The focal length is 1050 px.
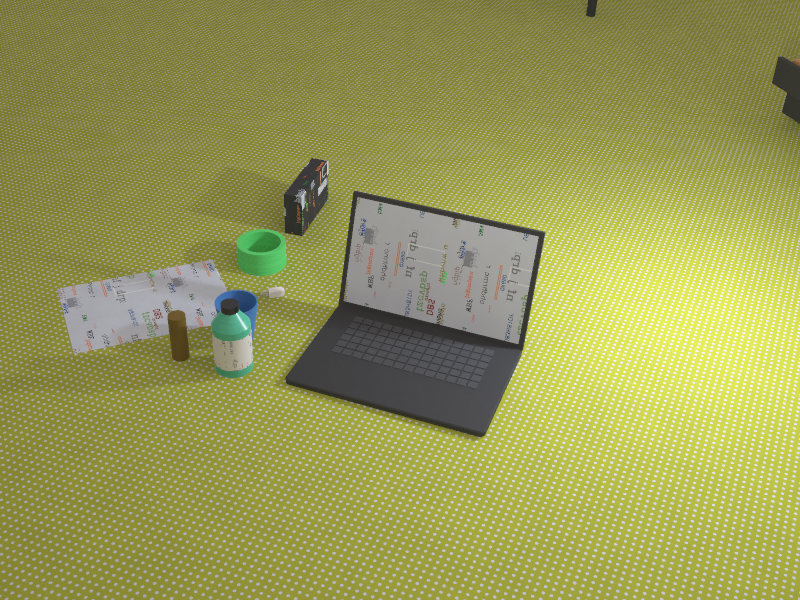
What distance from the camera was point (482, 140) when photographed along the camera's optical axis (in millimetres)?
2528

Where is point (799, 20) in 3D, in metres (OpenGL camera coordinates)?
(1.248, 0.873, -3.273)

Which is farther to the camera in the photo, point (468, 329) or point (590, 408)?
point (468, 329)

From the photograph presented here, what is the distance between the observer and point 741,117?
2.681 metres

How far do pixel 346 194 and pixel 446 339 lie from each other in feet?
1.855

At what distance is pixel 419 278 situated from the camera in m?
1.872

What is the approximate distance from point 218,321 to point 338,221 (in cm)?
54.1

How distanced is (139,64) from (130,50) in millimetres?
104

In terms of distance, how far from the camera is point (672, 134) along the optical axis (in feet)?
8.492

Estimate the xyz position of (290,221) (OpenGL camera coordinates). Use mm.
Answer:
(-223, 160, -2135)

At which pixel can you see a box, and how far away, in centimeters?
(306,197), 212.6 centimeters

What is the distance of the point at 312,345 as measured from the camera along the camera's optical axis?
1835mm

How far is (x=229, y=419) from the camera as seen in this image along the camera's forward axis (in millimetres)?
1690

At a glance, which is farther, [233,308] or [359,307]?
[359,307]

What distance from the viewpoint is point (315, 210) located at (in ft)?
7.222

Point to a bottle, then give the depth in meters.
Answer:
(232, 340), 1.728 meters

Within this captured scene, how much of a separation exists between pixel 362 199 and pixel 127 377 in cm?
51.1

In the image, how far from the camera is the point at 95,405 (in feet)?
5.600

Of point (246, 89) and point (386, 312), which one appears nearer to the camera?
point (386, 312)
